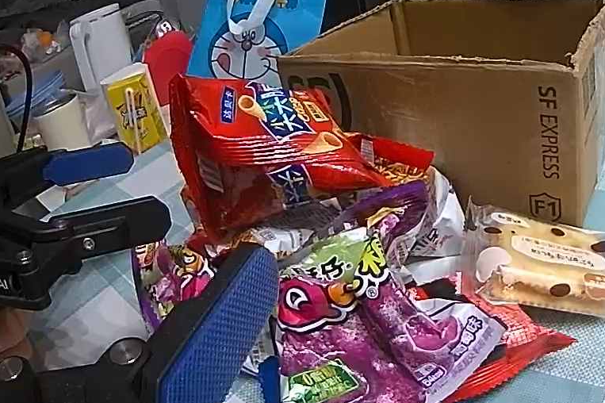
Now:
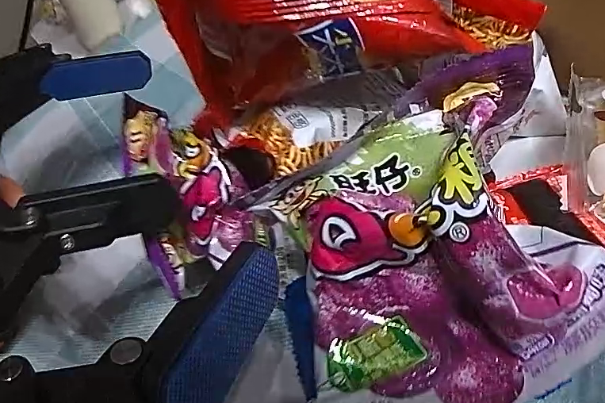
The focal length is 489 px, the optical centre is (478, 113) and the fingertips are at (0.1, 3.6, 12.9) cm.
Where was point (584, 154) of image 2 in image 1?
[475, 257]
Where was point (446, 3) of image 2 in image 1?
[369, 155]
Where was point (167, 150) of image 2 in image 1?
[168, 260]
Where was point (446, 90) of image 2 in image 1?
[368, 213]
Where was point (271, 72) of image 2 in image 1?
[248, 202]
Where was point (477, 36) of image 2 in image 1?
[390, 177]
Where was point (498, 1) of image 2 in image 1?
[403, 152]
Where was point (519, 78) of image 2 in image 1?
[418, 203]
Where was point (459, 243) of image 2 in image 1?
[372, 299]
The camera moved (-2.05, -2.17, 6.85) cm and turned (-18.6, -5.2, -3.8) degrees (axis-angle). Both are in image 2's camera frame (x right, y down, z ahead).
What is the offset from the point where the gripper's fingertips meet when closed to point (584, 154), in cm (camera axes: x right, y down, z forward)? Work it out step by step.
In image 1: (475, 257)
Lens distortion: small
Corrected for the turn = (475, 257) rotated by (18.6, 5.2, 3.8) degrees = (515, 95)
Shift in x = 515 - 584 = -69 px
Pixels from centre = 515 - 478 = 37 px
Depth = (focal length · move right - pixels from centre · move ahead) / shift = (489 · (-2.05) - 37 · 6.85) / (-69) = (-1002.45 - 253.45) / (-69) = -1255.9 / (-69) = 18.2 cm
Right of the camera = (x - centre x) · depth / focal length = (584 - 478) · 18.2 / 489 = 3.9 cm
Down from the camera = (y - centre y) · depth / focal length = (154 - 113) · 18.2 / 489 = 1.5 cm
Offset = (right, down, depth) - fingertips = (3.9, 1.5, 18.2) - (0.1, 3.6, 12.9) = (3.8, -2.1, 5.3) cm
Between the fingers? no
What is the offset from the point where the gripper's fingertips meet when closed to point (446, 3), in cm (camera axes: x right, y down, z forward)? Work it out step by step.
In image 1: (369, 155)
Lens distortion: too large to triangulate
Depth ≈ 16.4 cm
Right of the camera = (x - centre x) · depth / focal length = (446 - 478) · 16.4 / 489 = -1.1 cm
Down from the camera = (y - centre y) · depth / focal length = (3 - 113) · 16.4 / 489 = -3.7 cm
Offset = (right, down, depth) - fingertips = (-1.1, -3.7, 16.4) - (0.1, 3.6, 12.9) = (-1.2, -7.3, 3.5) cm
Between the fingers? no
